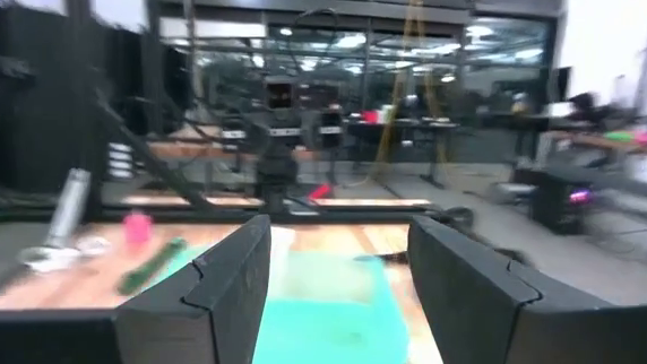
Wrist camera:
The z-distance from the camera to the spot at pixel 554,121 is 375.8cm.
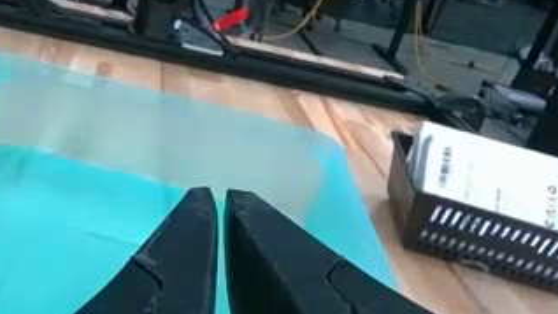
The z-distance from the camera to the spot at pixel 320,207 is 40.3cm.
